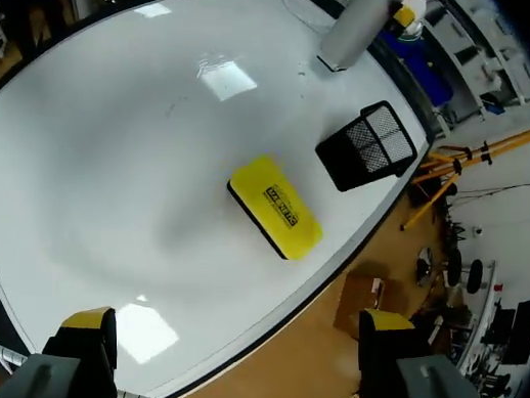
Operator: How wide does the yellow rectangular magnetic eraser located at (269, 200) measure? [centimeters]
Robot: 5.3 centimeters.
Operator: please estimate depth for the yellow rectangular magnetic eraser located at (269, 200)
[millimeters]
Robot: 211 millimeters.
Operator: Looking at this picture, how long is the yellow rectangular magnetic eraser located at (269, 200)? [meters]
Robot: 0.108 meters.
